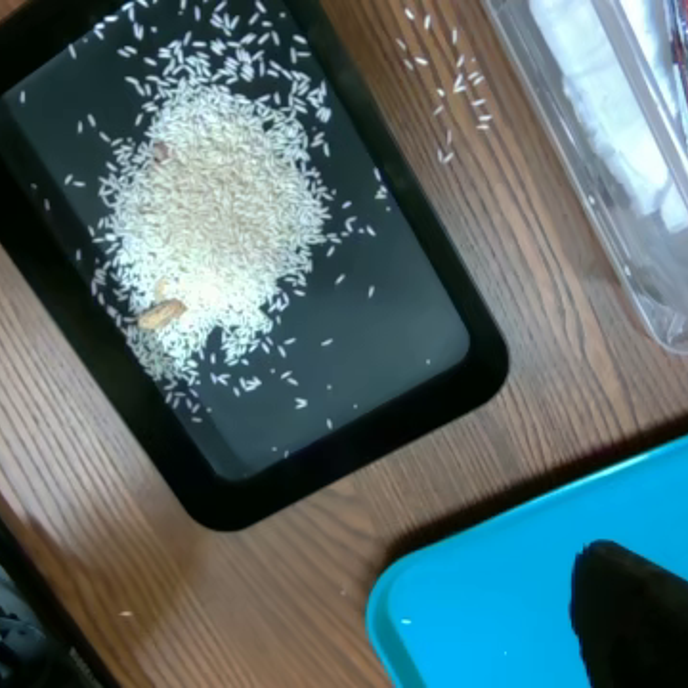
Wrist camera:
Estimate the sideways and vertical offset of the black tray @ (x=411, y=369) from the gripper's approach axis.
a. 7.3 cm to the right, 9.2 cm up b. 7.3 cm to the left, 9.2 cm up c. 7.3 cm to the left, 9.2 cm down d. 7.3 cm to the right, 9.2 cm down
d
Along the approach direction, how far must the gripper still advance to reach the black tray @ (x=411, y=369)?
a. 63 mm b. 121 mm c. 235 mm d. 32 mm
c
